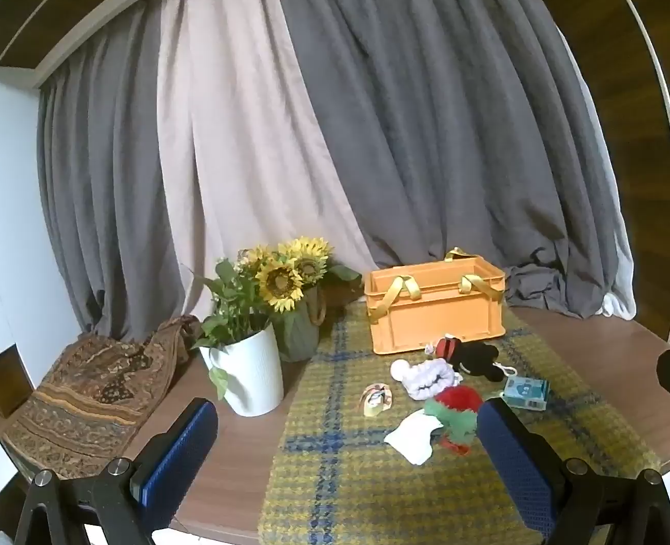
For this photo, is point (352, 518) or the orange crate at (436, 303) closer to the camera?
point (352, 518)
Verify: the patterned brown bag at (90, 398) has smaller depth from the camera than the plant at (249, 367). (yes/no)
no
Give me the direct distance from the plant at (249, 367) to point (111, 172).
78.1 centimeters
